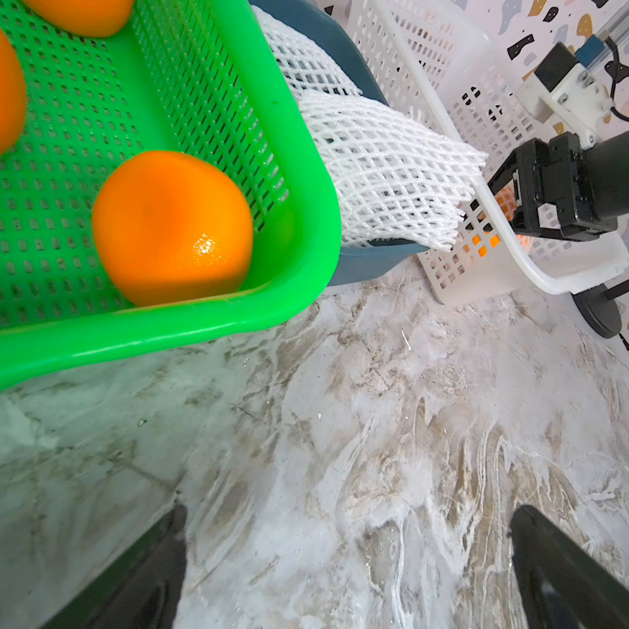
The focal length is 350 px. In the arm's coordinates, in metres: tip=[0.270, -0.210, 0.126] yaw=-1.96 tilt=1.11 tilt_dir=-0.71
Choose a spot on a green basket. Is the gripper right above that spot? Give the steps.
Green basket: at (180, 84)
Going straight down, the gripper lands at: (228, 540)
Gap right in the image ~ -0.085 m
Gap up in the image ~ 0.231 m
Image right, in the arm's axes = (cos(yaw), sin(yaw)) = (cos(-1.96), sin(-1.96)) = (-0.379, -0.925)
Image up, in the arm's axes = (-sin(yaw), cos(yaw)) = (0.925, -0.379)
Move = gap right * image right + gap up * image up = -0.085 * (-0.379, -0.925) + 0.231 * (0.925, -0.379) = (0.246, -0.009) m
Target = tip + move = (0.270, -0.210) + (0.246, -0.009) = (0.516, -0.219) m
Length of the move = sqrt(0.246**2 + (-0.009)**2) = 0.246 m
Lined up (within 0.02 m)? 0.246 >= 0.02, so no
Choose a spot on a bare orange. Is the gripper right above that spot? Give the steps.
Bare orange: at (170, 217)
Going straight down, the gripper lands at: (228, 540)
Gap right in the image ~ -0.065 m
Gap up in the image ~ 0.109 m
Image right, in the arm's axes = (cos(yaw), sin(yaw)) = (cos(-1.96), sin(-1.96)) = (-0.379, -0.925)
Image up, in the arm's axes = (-sin(yaw), cos(yaw)) = (0.925, -0.379)
Move = gap right * image right + gap up * image up = -0.065 * (-0.379, -0.925) + 0.109 * (0.925, -0.379) = (0.125, 0.019) m
Target = tip + move = (0.270, -0.210) + (0.125, 0.019) = (0.395, -0.191) m
Length of the move = sqrt(0.125**2 + 0.019**2) = 0.126 m
Lined up (within 0.02 m)? 0.126 >= 0.02, so no
